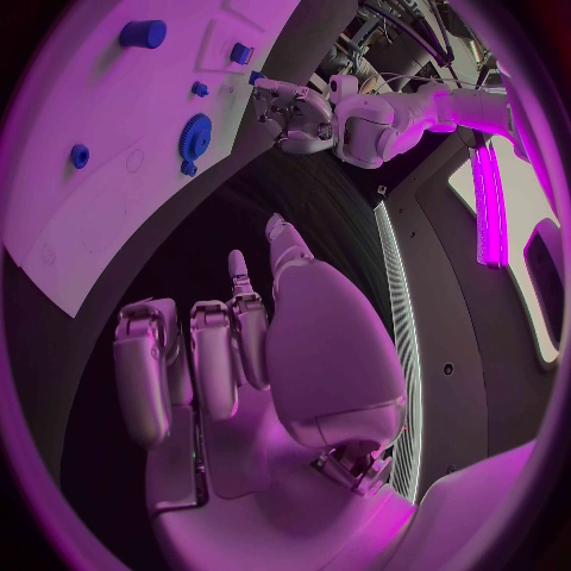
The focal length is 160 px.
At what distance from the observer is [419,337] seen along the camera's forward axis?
112.5 cm

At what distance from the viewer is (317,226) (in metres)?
1.101

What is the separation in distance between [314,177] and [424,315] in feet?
5.022

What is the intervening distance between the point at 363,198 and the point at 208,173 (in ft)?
9.975

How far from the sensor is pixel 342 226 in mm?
1384

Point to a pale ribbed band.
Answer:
(399, 345)

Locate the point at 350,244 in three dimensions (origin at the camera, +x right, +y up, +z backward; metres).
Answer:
(0.628, 0.294, -1.355)

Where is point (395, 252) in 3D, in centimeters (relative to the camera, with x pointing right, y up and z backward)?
(154.8, 34.9, -182.8)

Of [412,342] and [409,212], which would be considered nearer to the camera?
[412,342]

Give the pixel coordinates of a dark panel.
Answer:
(451, 345)

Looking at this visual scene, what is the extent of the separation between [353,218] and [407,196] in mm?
1351

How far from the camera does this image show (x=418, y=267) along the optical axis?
1.430m

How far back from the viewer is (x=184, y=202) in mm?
295

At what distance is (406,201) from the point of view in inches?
78.42

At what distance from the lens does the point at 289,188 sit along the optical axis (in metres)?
1.054

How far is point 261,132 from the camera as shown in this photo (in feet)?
1.426

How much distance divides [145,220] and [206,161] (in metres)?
0.148

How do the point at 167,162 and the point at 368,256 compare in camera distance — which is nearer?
the point at 167,162

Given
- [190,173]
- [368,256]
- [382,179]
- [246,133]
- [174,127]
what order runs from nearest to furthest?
[174,127], [190,173], [246,133], [368,256], [382,179]
